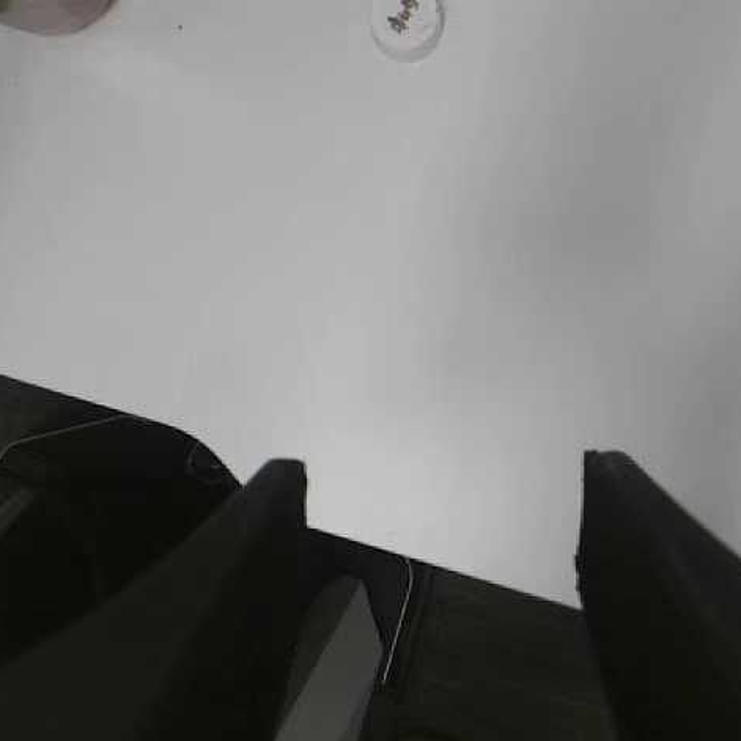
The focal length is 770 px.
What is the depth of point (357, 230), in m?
0.327
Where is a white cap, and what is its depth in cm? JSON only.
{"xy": [408, 46], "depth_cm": 31.4}
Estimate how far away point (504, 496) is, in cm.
32.8
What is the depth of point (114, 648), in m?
0.070
